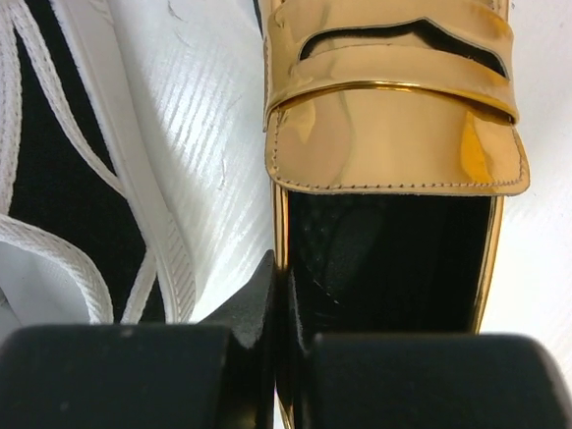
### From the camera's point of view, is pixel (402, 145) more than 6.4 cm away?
yep

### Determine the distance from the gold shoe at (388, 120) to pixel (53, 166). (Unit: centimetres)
roughly 10.7 cm

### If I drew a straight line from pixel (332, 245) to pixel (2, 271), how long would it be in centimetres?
roughly 13.4 cm

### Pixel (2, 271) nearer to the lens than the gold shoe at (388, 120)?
nope

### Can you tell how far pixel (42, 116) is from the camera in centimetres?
roughly 12.5 cm

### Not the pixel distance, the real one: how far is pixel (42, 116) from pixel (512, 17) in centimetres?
roughly 20.1 cm

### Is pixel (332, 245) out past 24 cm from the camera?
nope

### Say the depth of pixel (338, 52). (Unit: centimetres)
roughly 9.3 cm

